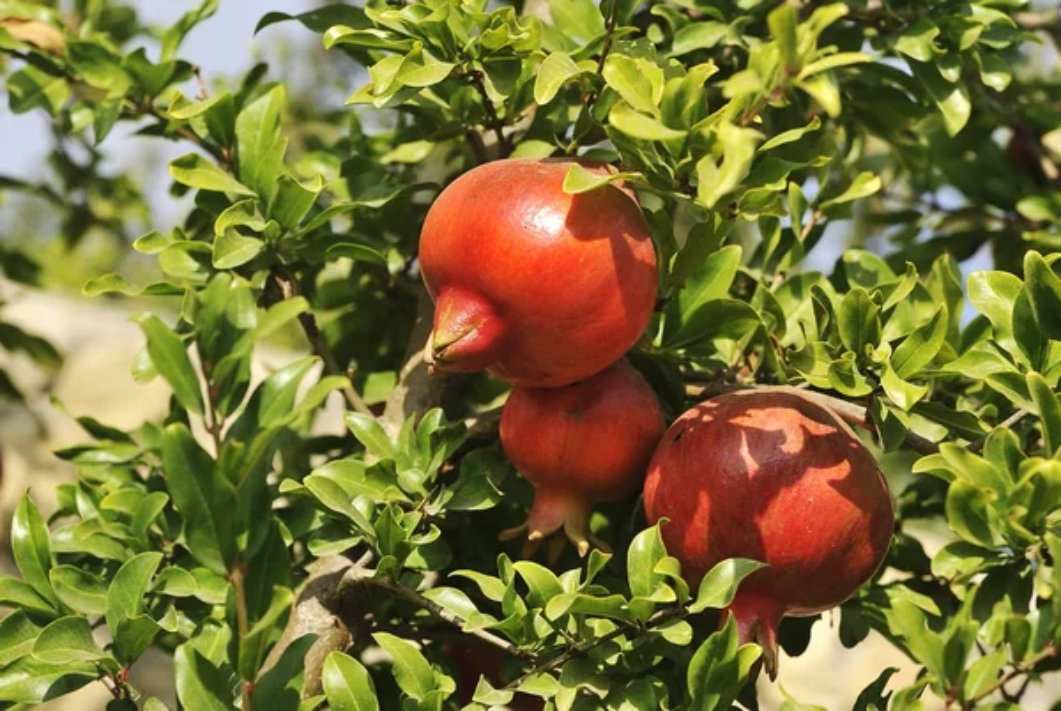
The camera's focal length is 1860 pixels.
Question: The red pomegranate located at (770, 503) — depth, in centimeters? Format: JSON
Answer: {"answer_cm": 66.2}

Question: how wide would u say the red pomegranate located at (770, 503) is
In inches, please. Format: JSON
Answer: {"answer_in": 3.5}

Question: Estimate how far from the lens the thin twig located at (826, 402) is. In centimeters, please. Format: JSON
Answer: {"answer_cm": 71.5}

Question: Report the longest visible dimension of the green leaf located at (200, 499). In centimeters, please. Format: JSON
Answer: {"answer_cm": 4.9}

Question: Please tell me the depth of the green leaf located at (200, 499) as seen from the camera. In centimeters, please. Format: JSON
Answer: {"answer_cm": 57.6}

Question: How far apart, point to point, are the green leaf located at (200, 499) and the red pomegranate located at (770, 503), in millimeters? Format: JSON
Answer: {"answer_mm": 207}

